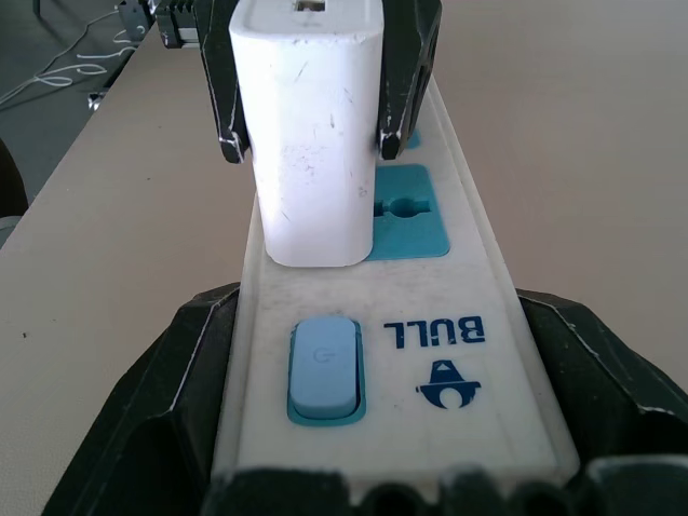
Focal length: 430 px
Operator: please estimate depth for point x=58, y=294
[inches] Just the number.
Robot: 5.5
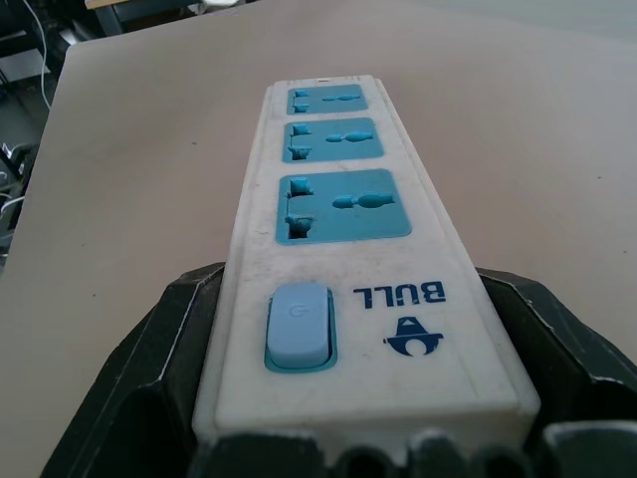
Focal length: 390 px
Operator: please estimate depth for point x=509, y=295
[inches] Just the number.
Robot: 2.9
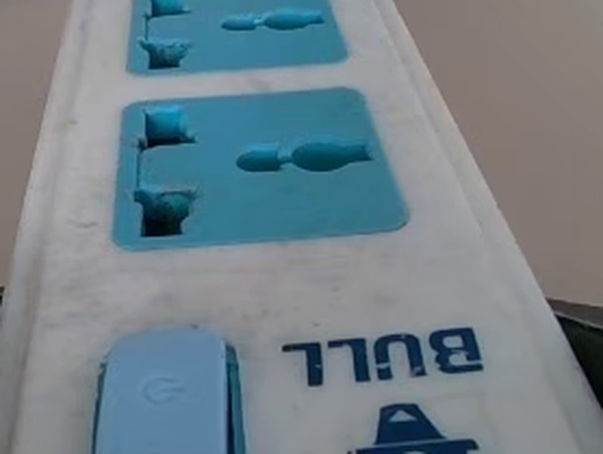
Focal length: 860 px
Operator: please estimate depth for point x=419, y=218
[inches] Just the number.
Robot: 3.8
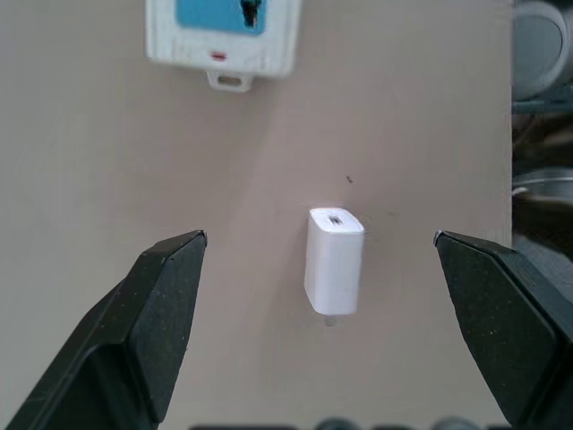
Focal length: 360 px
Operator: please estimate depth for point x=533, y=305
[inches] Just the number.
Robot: 2.6
